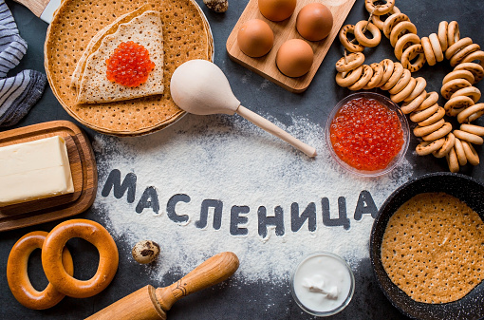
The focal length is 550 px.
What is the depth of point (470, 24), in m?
0.687
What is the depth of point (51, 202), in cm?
66.2
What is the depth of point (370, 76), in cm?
65.2
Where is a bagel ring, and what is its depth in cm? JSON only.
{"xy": [90, 236], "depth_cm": 65.2}
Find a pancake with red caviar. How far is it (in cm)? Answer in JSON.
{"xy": [122, 60], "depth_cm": 63.7}
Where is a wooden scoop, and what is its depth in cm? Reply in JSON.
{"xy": [219, 98], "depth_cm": 63.7}
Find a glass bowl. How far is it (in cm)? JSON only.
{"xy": [388, 106], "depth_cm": 67.1}
